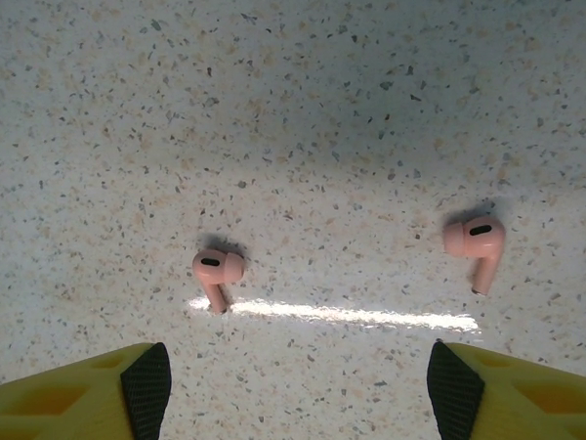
Q1. How far is point 582,9 from me, looking through this camera? Give it in centimetres. Write numbers in words.
A1. Thirteen centimetres.

Q2. Tell me the distance between point 446,34 and point 270,352. Give it in centimetres. Write numbers in words.
A2. Fifteen centimetres.

Q3. What distance is there between point 530,154 and point 312,330? Give it in centimetres. Write numbers in words.
A3. Eleven centimetres.

Q4. How far is it from point 7,326 over to point 582,9? Give it in centimetres. Write numbers in words.
A4. Thirty centimetres.

Q5. Depth estimate for point 446,34, please. Give it in centimetres. Write numbers in words.
A5. Fourteen centimetres.

Q6. Estimate the distance from the camera to point 382,150. Give it in centimetres. Write numbers in words.
A6. Fifteen centimetres.

